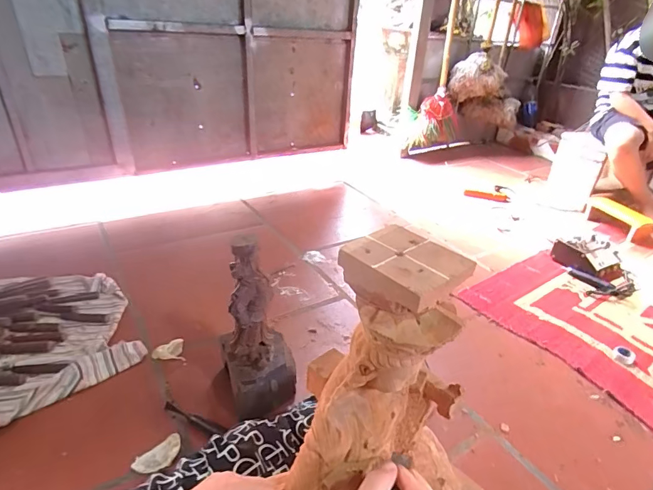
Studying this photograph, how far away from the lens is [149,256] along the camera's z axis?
1.395 m

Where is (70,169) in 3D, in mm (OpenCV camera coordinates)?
(-897, -263, 1520)

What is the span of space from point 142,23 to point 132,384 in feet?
3.981

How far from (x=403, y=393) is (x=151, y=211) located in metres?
1.488

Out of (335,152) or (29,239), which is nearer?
(29,239)

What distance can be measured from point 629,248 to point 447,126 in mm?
1218

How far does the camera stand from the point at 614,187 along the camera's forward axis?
6.715 feet

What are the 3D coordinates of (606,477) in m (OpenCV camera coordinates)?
(0.524, 0.436, 0.736)

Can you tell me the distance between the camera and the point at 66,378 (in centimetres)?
85.8

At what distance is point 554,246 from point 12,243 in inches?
70.72

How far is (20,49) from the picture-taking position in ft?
4.506

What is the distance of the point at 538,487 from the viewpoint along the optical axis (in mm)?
711

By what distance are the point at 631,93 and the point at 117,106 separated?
2.077 meters

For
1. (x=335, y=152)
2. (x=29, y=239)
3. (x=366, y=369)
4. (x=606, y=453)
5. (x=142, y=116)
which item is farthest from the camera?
(x=335, y=152)

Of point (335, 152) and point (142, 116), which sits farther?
point (335, 152)

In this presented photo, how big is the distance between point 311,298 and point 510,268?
68.7 cm

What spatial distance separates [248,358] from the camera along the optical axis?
800 millimetres

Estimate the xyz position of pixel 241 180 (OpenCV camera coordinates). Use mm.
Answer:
(-361, -275, 1811)

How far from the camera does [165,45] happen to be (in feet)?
5.052

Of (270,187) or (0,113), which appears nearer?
(0,113)

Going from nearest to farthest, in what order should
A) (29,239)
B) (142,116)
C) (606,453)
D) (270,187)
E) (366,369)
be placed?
(366,369), (606,453), (29,239), (142,116), (270,187)

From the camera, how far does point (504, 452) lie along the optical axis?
0.773 meters

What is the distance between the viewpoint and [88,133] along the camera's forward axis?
5.013 ft
